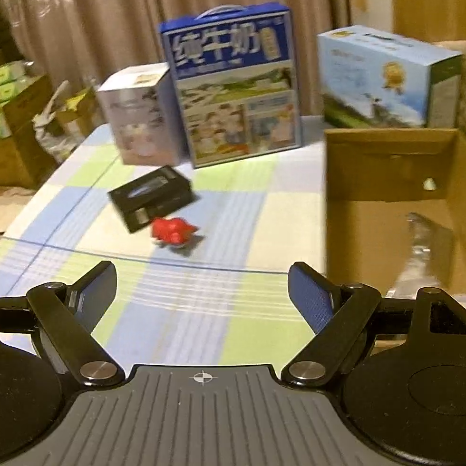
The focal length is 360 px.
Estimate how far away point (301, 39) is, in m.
1.433
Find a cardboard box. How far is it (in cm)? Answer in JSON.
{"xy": [378, 172], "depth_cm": 49.7}
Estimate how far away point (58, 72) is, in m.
1.879
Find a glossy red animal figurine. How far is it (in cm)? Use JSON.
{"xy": [175, 232], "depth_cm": 51.8}
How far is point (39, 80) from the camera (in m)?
1.444
